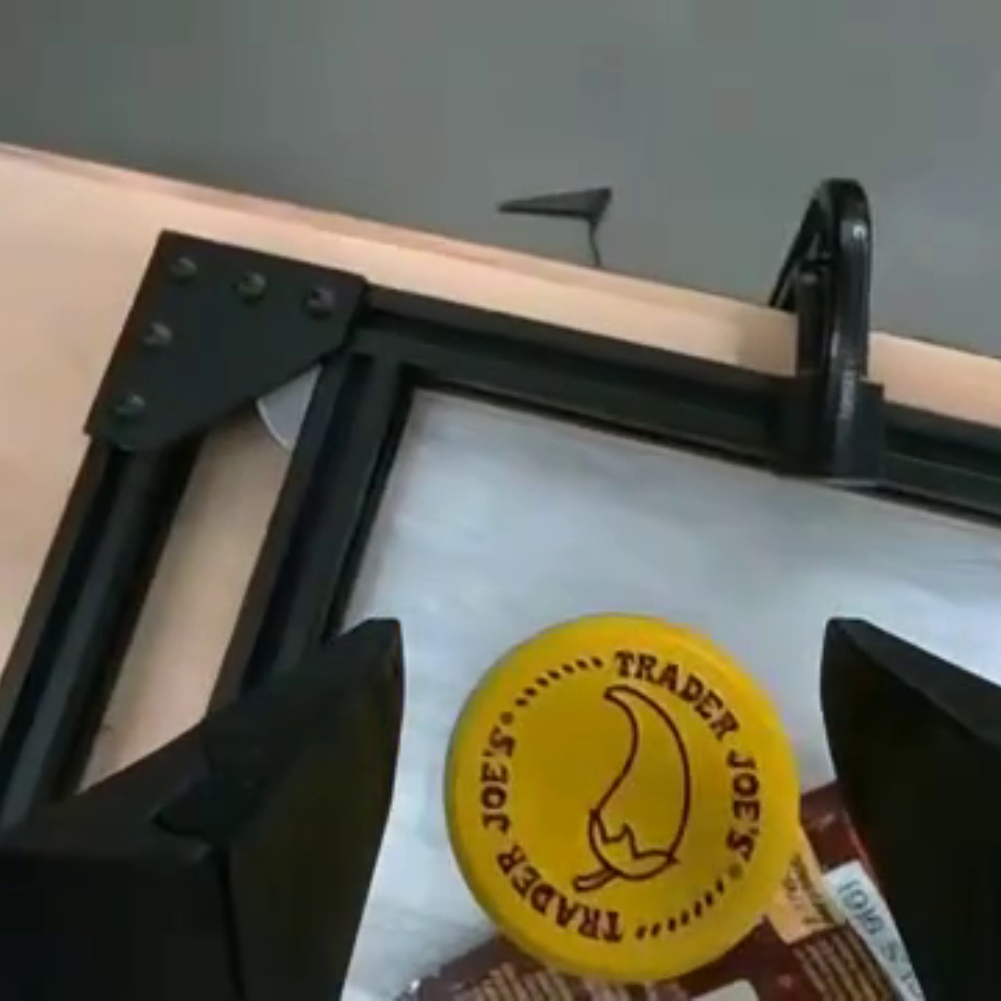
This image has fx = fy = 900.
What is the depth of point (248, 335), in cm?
23.5
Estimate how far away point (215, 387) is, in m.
0.23
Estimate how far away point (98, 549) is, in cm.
23.4
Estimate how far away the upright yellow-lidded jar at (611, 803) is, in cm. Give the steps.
Real size: about 4.7 cm
Opposite edges: (463, 878), (779, 720)
Apparent size = sqrt((779 - 463)^2 + (878 - 720)^2) = 353 px
Distance from the camera = focal length * real size / apparent size = 900 * 4.7 / 353 = 12.0 cm
